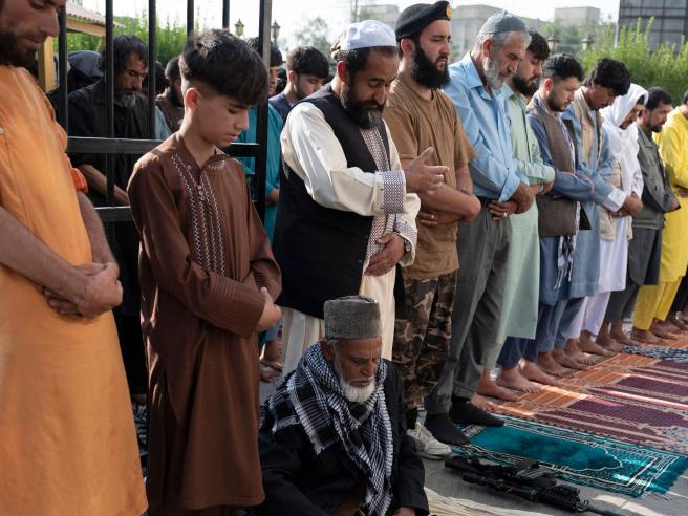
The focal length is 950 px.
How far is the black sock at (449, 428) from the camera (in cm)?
504.3
